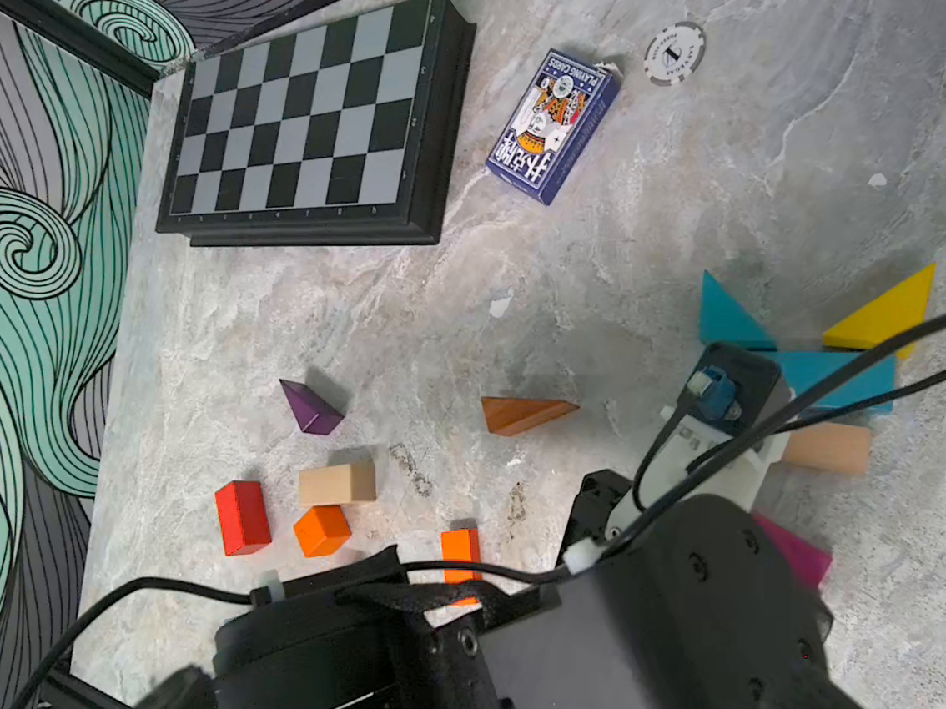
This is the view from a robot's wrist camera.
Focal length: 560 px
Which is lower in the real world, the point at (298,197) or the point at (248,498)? The point at (248,498).
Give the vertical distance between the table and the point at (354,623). 229mm.
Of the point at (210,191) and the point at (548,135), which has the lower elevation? The point at (548,135).
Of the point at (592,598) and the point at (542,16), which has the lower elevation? The point at (542,16).
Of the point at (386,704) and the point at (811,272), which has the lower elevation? The point at (811,272).
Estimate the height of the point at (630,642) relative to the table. 235mm.
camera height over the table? 364mm.
